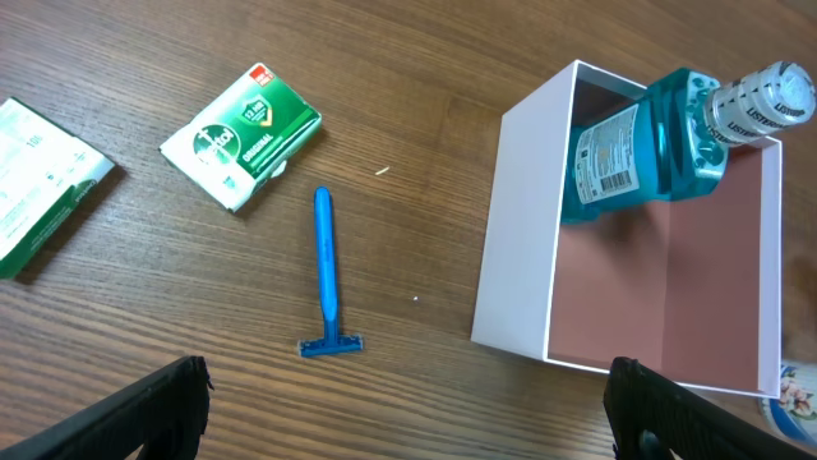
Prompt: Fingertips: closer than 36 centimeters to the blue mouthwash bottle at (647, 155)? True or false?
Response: True.

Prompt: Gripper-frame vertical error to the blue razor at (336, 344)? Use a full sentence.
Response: The up/down offset of the blue razor at (336, 344) from the tool axis, in the gripper's own frame, is 0.118 meters down.

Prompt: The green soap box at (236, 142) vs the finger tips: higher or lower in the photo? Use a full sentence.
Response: The green soap box at (236, 142) is higher in the photo.

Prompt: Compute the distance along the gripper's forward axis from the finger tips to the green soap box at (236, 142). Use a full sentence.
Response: The approach depth from the fingertips to the green soap box at (236, 142) is about 0.185 meters.

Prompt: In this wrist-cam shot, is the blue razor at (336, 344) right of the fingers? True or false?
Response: False.

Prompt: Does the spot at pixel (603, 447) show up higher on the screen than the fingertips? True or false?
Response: False.

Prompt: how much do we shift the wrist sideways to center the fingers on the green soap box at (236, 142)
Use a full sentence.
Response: Laterally, the green soap box at (236, 142) lies away from the gripper tips by 0.107 meters left.

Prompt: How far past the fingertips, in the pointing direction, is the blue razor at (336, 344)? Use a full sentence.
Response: In the pointing direction, the distance still to close between the jaws and the blue razor at (336, 344) is 0.145 meters.

